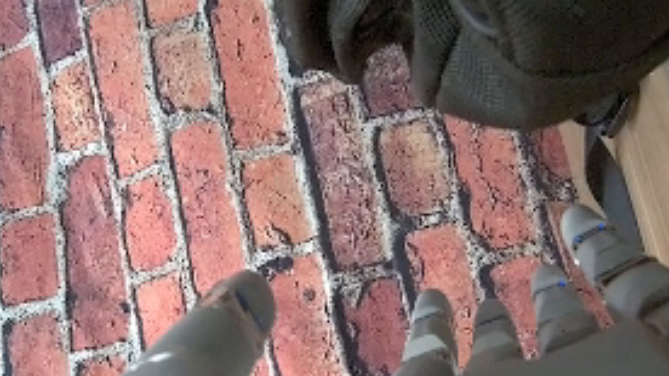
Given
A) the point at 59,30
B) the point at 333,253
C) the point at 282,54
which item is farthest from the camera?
the point at 59,30

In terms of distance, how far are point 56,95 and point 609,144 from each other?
22.78 inches

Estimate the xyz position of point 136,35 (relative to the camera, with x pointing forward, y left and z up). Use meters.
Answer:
(0.633, 0.207, 0.148)

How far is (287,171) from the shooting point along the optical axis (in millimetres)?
544

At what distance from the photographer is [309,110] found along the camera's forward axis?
556 mm

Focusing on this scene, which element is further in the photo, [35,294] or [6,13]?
[6,13]

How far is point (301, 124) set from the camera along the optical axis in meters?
0.55

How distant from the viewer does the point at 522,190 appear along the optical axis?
485 mm

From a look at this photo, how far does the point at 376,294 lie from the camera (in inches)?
19.44

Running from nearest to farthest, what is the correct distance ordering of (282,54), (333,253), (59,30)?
(333,253) < (282,54) < (59,30)

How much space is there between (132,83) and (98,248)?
164 mm

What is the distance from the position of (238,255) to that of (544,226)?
0.955 feet

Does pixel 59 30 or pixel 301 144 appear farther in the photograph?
pixel 59 30

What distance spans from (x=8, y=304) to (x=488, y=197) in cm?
49.6

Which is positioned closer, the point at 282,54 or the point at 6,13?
the point at 282,54

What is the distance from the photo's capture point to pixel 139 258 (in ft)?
1.90

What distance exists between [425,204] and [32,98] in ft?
1.50

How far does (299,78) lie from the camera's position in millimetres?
569

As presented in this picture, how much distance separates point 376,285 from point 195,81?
0.28 m

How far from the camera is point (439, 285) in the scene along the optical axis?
0.48 m

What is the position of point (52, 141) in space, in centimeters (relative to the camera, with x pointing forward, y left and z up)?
(64.2, 30.0, 4.2)

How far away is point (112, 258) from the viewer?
588mm

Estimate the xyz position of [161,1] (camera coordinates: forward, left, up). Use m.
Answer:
(0.636, 0.182, 0.183)
